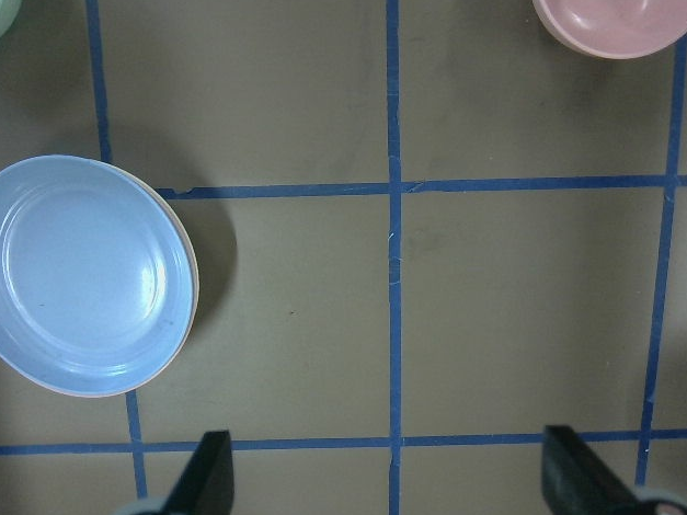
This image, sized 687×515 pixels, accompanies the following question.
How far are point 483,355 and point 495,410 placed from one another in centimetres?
5.6

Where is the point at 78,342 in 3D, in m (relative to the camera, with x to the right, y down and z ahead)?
(-0.237, 0.076, 0.456)

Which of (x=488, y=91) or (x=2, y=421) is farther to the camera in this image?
(x=2, y=421)

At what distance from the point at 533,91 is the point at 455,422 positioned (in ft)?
0.995

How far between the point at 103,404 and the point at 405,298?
30.0 centimetres

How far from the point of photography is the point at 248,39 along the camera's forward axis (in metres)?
0.418

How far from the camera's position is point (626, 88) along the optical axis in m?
0.422

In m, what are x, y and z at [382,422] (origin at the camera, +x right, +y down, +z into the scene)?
(0.037, 0.155, 0.480)

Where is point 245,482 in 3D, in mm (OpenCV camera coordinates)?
(-94, 218, 494)

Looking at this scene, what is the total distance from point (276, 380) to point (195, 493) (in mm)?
367

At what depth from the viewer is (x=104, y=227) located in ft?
1.433

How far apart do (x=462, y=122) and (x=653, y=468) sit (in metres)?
0.379

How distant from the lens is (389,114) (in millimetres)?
428

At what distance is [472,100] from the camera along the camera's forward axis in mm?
425

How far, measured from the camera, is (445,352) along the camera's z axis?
46.5cm

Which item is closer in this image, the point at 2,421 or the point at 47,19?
the point at 47,19

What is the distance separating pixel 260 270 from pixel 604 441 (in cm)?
36.1

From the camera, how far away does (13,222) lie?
43.0 cm

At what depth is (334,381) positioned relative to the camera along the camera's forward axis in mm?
473

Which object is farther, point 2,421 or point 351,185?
point 2,421

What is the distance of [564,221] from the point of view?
0.442m
